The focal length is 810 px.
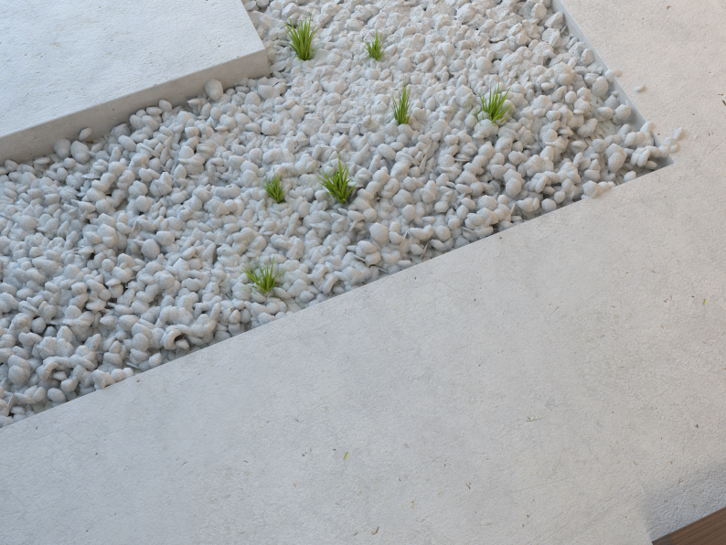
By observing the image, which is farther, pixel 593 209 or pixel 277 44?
pixel 277 44

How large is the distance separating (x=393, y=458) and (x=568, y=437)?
38cm

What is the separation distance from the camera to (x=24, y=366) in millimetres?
1795

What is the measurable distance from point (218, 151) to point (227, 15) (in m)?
0.39

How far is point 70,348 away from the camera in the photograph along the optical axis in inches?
72.3

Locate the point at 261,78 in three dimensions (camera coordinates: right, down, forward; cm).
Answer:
(-28, -53, 224)

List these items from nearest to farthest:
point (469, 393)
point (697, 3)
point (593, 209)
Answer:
1. point (469, 393)
2. point (593, 209)
3. point (697, 3)

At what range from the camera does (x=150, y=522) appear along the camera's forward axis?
1645mm

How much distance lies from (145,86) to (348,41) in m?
0.56

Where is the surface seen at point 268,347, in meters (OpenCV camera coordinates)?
(-0.22, 0.17, 1.83)

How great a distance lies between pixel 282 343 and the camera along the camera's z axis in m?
1.83

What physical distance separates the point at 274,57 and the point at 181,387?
989 millimetres

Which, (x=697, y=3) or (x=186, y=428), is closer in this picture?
(x=186, y=428)

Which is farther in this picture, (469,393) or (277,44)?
(277,44)

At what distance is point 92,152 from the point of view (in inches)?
83.0

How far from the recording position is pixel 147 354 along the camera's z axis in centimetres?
185

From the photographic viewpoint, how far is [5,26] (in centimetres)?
218

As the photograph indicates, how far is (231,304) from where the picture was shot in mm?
1895

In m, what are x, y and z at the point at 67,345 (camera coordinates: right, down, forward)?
(-0.68, 0.17, 1.83)

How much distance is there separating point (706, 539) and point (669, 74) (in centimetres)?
124

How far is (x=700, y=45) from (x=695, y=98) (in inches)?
7.3

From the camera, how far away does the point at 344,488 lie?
168cm

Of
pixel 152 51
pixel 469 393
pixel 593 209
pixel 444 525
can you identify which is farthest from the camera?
pixel 152 51
